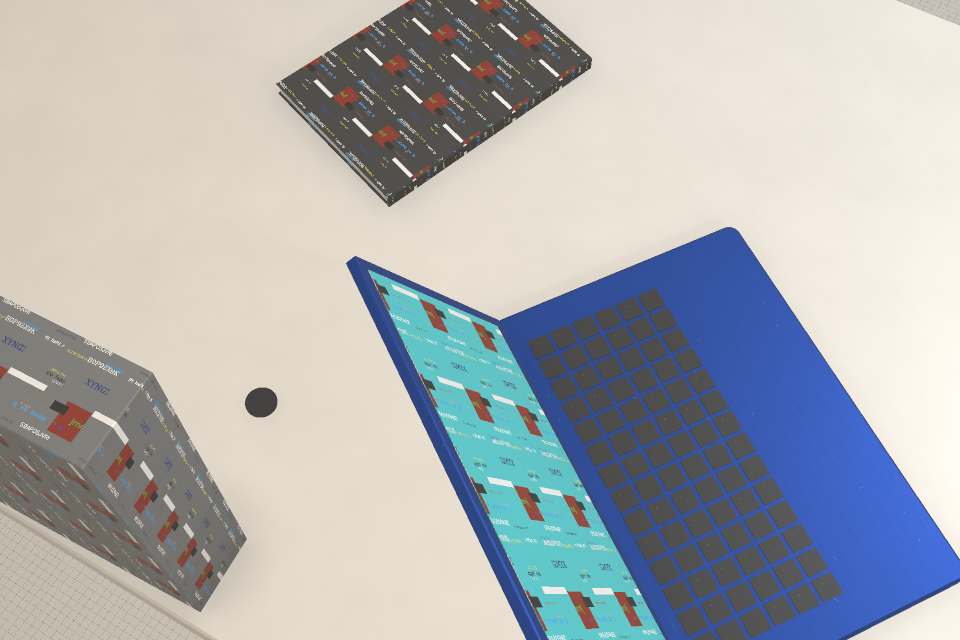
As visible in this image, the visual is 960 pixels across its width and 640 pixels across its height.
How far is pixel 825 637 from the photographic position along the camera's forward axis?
0.778 meters

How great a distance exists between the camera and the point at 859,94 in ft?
3.315

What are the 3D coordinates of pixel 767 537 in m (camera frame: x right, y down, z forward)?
(0.200, 0.152, 0.810)

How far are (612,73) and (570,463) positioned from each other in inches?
14.85

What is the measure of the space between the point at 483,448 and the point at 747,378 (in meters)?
0.257

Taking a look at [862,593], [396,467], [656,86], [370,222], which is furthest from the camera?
[656,86]

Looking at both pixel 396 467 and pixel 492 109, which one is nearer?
pixel 396 467

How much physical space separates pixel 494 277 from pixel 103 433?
0.417m

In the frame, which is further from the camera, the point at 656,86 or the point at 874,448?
the point at 656,86

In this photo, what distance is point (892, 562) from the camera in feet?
2.631

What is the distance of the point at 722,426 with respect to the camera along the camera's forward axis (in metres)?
0.848

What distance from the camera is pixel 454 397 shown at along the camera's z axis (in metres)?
0.718

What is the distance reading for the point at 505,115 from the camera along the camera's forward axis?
0.982 m

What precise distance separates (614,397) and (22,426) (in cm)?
43.6

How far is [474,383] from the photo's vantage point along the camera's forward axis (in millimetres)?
762

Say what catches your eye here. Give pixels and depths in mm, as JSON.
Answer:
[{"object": "coin", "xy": [261, 402], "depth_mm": 868}]

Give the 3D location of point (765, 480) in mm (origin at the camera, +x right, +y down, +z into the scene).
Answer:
(204, 115, 829)

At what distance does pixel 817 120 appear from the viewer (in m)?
0.997
